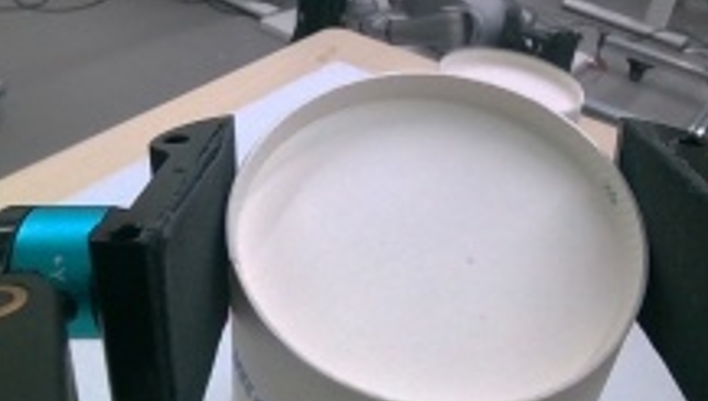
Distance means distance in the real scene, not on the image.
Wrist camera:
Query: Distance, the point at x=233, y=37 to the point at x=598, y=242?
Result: Around 225.6 cm.
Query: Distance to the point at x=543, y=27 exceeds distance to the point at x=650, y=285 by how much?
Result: Around 206.6 cm.
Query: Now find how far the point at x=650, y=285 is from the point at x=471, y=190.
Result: Around 2.7 cm.
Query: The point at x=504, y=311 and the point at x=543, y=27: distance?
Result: Around 222.2 cm.
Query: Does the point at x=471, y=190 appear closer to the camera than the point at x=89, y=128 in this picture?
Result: Yes.
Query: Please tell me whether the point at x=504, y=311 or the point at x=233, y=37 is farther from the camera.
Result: The point at x=233, y=37.
